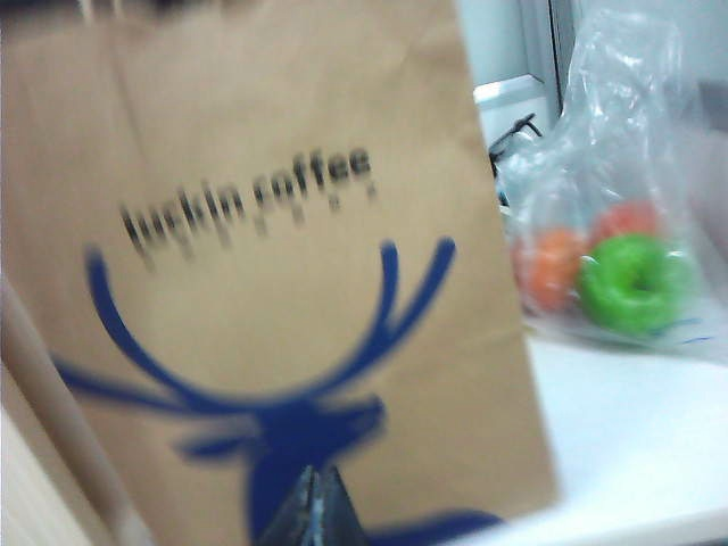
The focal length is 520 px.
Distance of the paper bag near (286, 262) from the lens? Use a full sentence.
The camera sees the paper bag near (286, 262) at a depth of 0.229 meters.

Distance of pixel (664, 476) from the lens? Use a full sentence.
The camera sees pixel (664, 476) at a depth of 0.301 meters.

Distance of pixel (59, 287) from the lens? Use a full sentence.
The camera sees pixel (59, 287) at a depth of 0.225 meters.

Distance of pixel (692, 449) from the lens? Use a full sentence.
The camera sees pixel (692, 449) at a depth of 0.311 meters.

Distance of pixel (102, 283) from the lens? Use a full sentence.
The camera sees pixel (102, 283) at a depth of 0.226 meters.

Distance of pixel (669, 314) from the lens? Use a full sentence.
The camera sees pixel (669, 314) at a depth of 0.376 meters.

